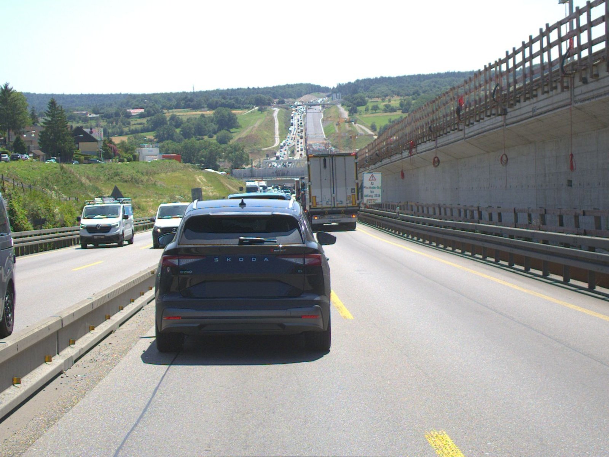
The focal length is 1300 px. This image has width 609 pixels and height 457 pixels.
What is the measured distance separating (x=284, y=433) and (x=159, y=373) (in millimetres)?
3389

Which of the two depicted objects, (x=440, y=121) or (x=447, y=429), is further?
(x=440, y=121)

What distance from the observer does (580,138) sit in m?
39.2

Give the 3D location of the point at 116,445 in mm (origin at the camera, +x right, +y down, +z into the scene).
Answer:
(-1221, 1395, 8449)

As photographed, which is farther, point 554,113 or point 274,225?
point 554,113

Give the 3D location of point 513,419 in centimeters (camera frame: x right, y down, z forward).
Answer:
(150, 136, 938)

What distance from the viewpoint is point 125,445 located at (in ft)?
27.7

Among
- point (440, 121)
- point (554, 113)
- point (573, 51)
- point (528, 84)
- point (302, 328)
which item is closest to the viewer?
point (302, 328)

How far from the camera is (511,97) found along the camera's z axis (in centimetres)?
4355

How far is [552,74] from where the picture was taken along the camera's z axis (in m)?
36.9

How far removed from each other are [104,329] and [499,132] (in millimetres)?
35141

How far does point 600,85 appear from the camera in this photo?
3240 centimetres

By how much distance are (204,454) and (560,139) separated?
35335 mm

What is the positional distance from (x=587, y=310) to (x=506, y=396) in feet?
28.4

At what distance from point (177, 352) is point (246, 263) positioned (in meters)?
1.33

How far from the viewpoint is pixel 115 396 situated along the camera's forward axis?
10521mm

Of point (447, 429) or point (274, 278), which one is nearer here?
point (447, 429)

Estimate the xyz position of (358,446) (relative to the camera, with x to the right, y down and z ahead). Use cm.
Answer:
(34, 138, 831)

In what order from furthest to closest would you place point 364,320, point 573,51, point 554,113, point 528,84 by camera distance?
point 528,84 → point 554,113 → point 573,51 → point 364,320

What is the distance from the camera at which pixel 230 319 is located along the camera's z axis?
490 inches

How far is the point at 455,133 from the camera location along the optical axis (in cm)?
6107

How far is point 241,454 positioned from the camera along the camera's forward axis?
8.06 metres

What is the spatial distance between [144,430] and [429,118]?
209ft
